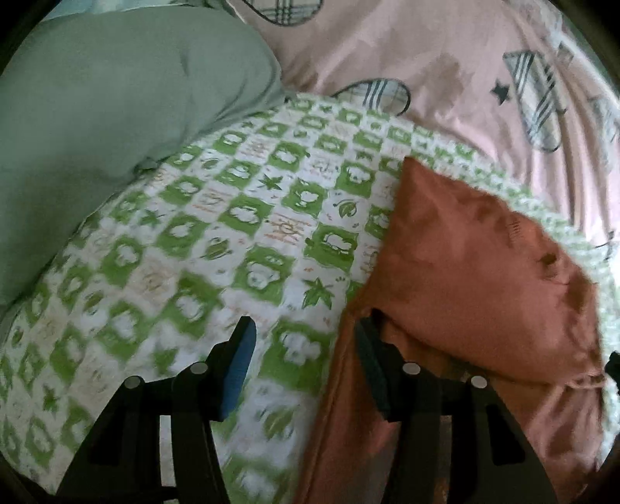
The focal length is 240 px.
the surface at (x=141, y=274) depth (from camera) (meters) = 0.155
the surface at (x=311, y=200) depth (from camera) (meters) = 0.225
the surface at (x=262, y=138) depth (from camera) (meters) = 0.269
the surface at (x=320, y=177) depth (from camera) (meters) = 0.242
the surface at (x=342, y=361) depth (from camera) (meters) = 0.139
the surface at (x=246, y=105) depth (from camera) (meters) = 0.291
